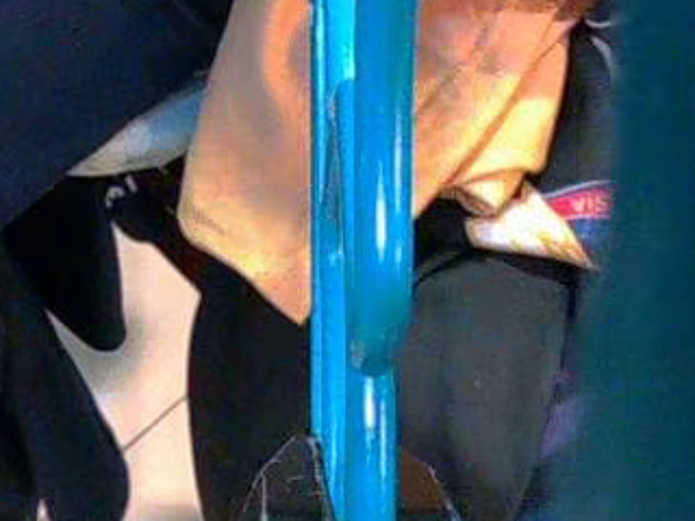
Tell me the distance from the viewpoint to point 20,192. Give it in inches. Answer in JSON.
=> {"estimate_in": 11.7}
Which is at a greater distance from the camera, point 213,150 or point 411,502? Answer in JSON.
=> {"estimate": "point 213,150"}
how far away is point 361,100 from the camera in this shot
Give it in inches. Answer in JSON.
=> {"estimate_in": 2.7}
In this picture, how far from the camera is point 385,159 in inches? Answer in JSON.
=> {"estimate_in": 2.7}
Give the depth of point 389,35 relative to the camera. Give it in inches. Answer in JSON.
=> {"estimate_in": 2.7}
